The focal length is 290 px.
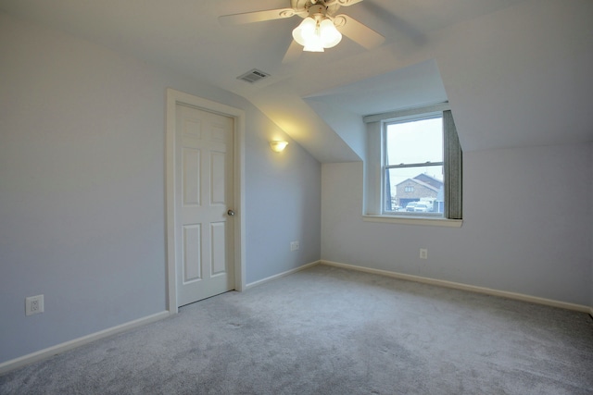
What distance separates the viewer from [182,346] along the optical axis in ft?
7.08

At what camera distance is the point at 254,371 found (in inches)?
73.2

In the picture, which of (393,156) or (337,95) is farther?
(393,156)

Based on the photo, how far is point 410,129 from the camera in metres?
4.00

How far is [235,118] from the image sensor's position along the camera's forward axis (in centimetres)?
333

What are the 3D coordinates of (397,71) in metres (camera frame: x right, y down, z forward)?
(0.89, -1.12, 2.60)

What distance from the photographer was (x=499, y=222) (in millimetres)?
3162

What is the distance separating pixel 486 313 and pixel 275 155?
2799 millimetres

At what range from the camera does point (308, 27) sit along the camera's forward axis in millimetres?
1586

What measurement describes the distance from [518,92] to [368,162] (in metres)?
2.04

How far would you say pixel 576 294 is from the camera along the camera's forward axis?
2.81 m

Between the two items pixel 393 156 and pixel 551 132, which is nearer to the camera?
pixel 551 132

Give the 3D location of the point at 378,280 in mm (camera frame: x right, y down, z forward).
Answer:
(1038, 1055, 3721)

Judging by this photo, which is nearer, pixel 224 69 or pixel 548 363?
pixel 548 363

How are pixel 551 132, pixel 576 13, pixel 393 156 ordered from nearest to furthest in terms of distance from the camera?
pixel 576 13 → pixel 551 132 → pixel 393 156

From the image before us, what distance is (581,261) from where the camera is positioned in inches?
110

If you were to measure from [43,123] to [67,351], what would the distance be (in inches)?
63.0

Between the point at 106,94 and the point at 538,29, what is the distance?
10.1 feet

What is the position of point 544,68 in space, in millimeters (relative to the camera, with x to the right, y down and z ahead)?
(1816, -944, 2154)

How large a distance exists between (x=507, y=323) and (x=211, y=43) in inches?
131

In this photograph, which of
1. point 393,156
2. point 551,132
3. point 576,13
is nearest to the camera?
point 576,13

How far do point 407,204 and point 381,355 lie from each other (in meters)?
2.41

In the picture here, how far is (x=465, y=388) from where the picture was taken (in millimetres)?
1699
